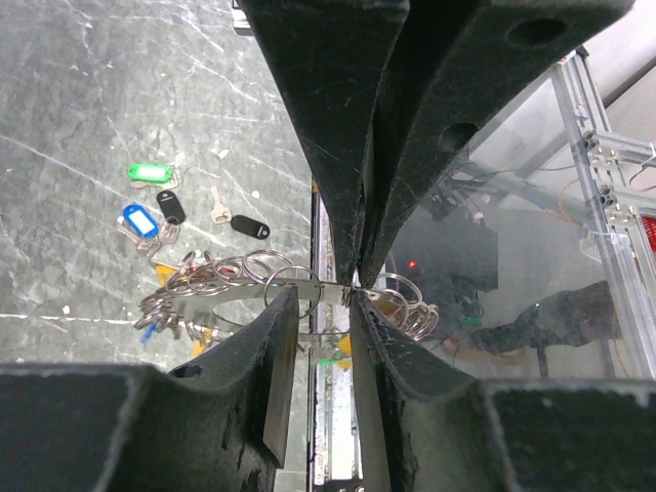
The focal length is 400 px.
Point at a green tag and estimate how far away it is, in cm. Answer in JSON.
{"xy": [145, 171], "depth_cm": 48.1}
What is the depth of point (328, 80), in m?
0.071
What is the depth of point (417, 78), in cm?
7.8
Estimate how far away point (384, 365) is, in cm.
7.9
